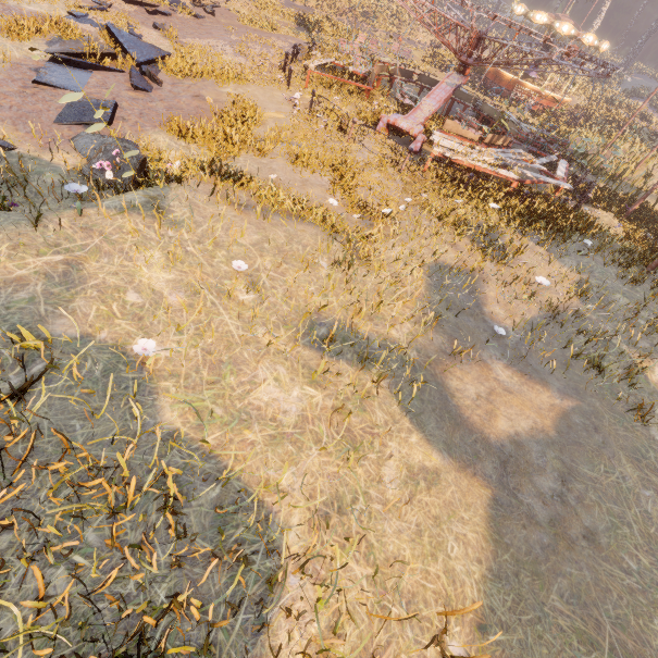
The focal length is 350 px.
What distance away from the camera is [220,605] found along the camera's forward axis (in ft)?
8.61

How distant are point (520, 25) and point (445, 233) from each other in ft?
21.3

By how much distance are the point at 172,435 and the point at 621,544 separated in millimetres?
5189

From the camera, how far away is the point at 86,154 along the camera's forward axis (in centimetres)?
717

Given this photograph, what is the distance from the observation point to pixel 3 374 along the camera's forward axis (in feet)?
10.2

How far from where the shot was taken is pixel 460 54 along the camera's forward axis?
44.4 ft

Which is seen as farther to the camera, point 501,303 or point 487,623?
point 501,303

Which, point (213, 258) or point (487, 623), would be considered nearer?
point (487, 623)

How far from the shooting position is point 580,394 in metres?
6.03

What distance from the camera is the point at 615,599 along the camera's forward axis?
3659mm

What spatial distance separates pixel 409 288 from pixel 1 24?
14.6 meters

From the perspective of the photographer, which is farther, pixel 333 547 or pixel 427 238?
pixel 427 238

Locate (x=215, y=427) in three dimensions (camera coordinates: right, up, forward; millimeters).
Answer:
(-1121, -978, 3459)

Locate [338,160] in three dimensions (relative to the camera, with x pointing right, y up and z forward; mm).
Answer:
(277, 4759, 9731)

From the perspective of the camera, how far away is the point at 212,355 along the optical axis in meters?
3.98

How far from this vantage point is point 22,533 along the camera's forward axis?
2517 millimetres

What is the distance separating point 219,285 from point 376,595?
3849mm

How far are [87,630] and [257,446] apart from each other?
1.67 metres

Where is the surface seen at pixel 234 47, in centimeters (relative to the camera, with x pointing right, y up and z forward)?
(-397, 1184, 1438)

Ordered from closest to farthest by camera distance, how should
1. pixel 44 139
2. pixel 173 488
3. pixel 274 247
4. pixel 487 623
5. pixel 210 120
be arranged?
pixel 173 488
pixel 487 623
pixel 274 247
pixel 44 139
pixel 210 120

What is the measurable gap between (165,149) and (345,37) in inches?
850

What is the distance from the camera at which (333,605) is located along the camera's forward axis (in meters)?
2.85

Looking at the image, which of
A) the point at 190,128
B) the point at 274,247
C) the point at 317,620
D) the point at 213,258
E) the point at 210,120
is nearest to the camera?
the point at 317,620
